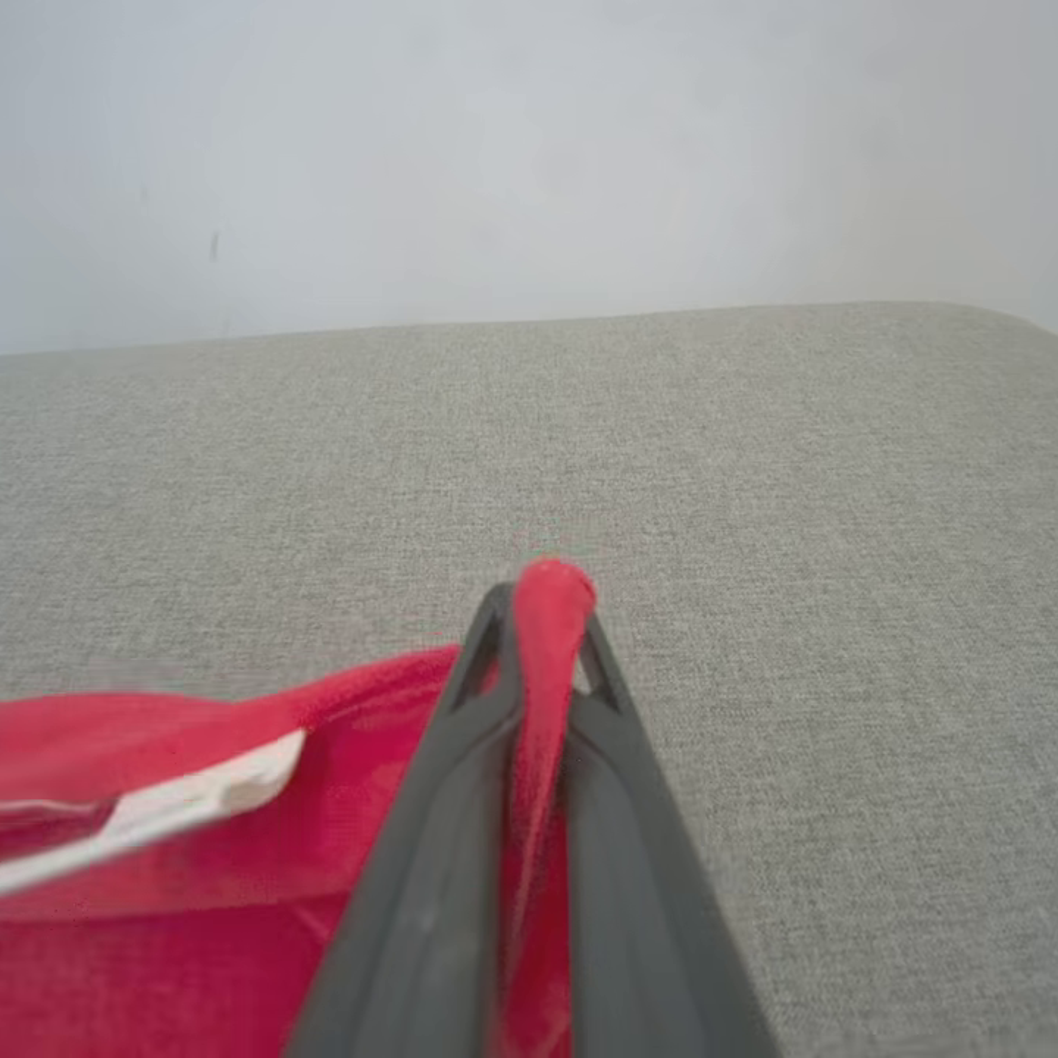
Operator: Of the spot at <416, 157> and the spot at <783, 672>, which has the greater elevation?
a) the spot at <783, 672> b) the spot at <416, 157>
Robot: b)
